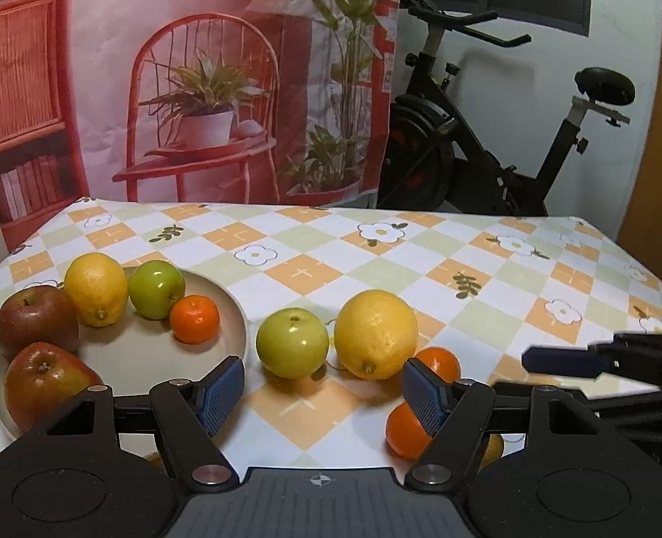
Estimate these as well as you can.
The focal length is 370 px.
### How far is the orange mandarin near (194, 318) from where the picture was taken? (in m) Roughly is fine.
0.25 m

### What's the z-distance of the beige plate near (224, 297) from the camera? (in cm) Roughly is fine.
27 cm

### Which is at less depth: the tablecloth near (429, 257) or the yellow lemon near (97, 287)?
the yellow lemon

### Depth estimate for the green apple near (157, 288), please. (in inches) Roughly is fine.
10 in

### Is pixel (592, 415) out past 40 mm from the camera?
yep

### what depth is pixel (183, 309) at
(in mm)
248 mm

